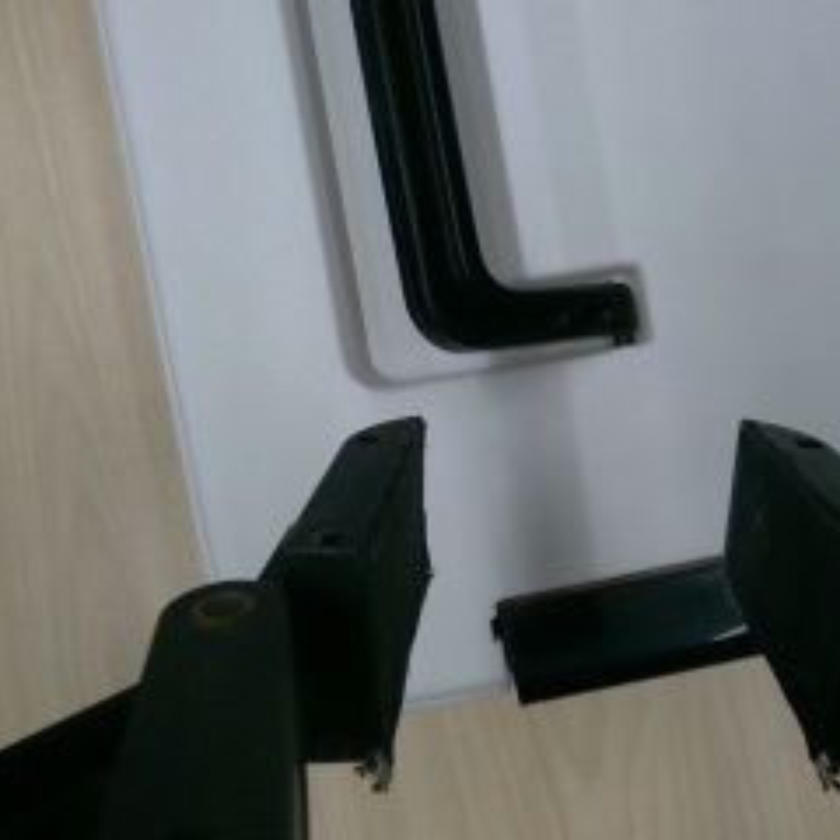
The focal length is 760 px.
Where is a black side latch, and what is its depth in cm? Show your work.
Position in the image: (628, 628)
Edge pixels: (611, 580), (632, 679)
Size in the image = √((632 − 611)² + (679 − 580)²) = 101 px
True size ≈ 2.0 cm
Distance from the camera = focal length × true size / size in the image = 760 × 2.0 / 101 = 15.0 cm
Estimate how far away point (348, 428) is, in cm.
14.5
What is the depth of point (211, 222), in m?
0.14
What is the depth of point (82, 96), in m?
0.28
